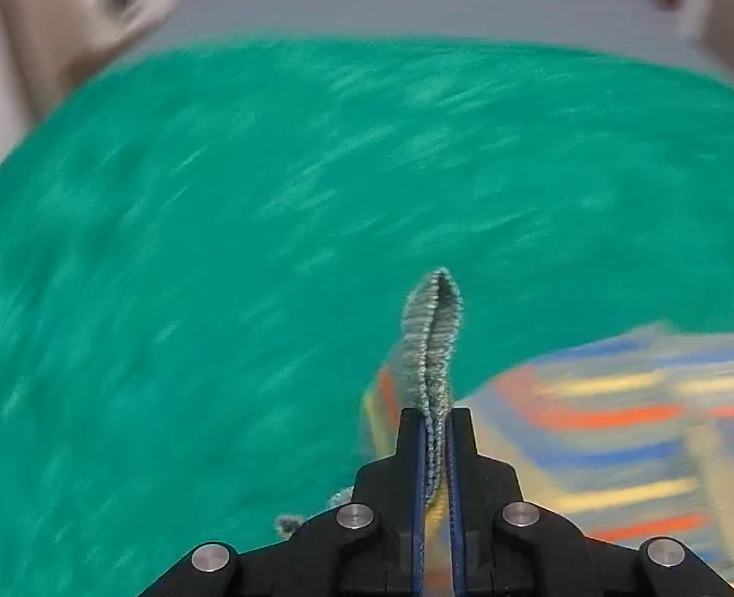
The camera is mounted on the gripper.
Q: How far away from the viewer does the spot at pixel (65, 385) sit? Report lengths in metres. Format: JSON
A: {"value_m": 0.332}
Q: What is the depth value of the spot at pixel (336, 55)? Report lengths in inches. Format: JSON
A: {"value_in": 30.9}
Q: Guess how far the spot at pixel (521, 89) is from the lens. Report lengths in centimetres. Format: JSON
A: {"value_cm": 64.7}
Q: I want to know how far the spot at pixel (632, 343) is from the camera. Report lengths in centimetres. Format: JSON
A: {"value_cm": 32.2}
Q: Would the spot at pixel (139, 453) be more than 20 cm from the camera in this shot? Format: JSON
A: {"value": true}
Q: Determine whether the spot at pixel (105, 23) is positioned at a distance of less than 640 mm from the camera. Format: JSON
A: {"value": false}
